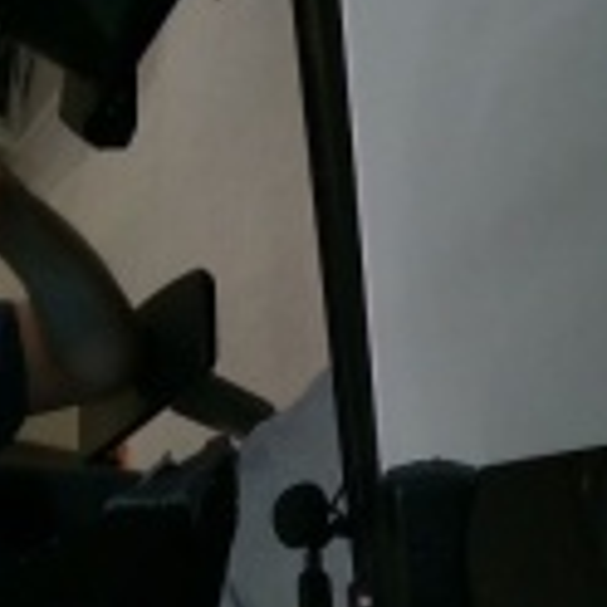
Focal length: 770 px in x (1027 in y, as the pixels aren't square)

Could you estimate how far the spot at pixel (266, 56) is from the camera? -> Roughly 170.1 centimeters.
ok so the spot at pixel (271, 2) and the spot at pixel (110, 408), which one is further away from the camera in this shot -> The spot at pixel (271, 2).
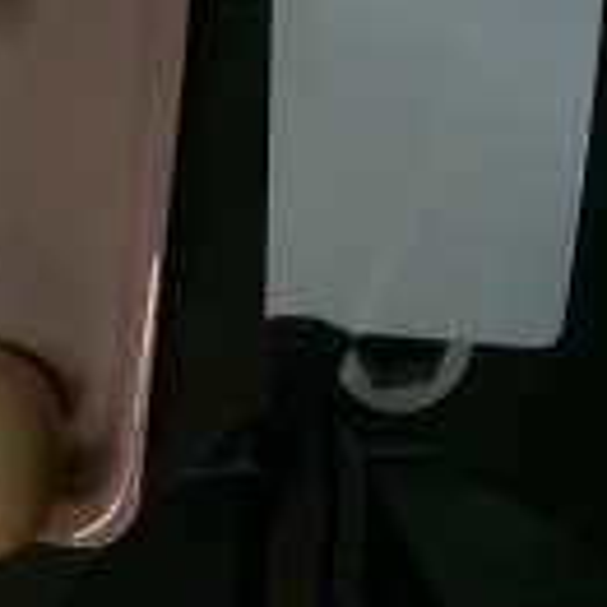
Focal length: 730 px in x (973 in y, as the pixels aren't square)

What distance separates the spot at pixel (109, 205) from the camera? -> Roughly 17.0 centimeters.
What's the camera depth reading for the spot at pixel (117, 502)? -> Roughly 19.0 centimeters.
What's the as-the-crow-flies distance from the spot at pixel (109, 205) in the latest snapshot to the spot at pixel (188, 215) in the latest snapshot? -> Roughly 1.9 centimeters.
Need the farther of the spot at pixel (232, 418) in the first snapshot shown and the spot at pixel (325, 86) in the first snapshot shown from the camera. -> The spot at pixel (232, 418) in the first snapshot shown.
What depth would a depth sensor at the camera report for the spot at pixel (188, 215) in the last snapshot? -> Roughly 17.1 centimeters.
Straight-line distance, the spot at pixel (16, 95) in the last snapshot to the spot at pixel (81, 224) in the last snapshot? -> Roughly 2.6 centimeters.
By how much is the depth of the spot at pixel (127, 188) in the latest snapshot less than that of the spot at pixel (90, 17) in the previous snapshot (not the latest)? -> 45.6 centimeters.
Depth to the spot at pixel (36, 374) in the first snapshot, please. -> Roughly 66.9 centimeters.
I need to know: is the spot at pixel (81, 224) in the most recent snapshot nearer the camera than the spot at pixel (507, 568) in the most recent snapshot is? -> Nope.
